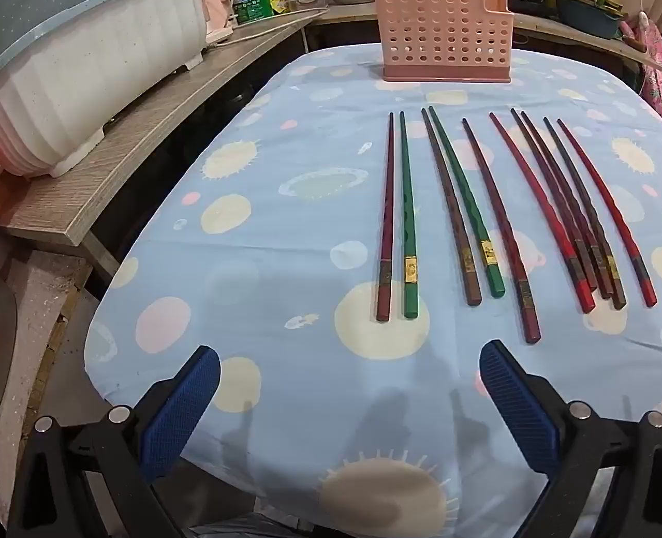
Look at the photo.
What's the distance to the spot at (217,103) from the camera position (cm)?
roughly 61.4 cm

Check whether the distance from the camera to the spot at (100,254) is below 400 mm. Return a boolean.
true

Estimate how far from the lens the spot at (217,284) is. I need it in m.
roughly 0.217 m

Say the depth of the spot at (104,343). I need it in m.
roughly 0.203 m

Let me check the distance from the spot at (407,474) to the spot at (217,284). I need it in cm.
roughly 17.1 cm

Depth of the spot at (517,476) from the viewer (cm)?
roughly 11.0 cm

